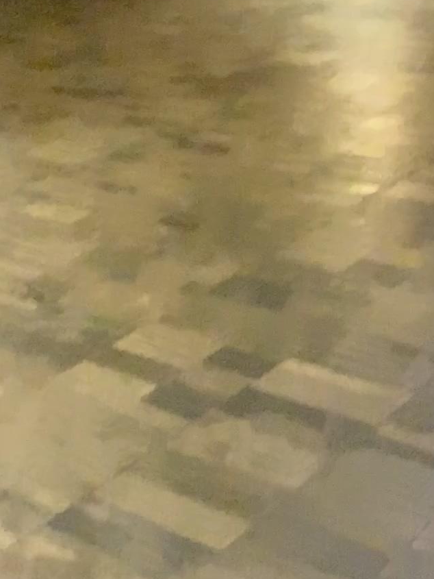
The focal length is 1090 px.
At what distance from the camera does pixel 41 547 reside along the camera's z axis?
337 centimetres

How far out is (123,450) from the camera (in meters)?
3.85

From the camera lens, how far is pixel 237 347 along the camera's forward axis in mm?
4448

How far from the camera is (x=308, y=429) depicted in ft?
12.5

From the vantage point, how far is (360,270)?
498cm

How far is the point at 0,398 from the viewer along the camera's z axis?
171 inches

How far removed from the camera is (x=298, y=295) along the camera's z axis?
481 centimetres
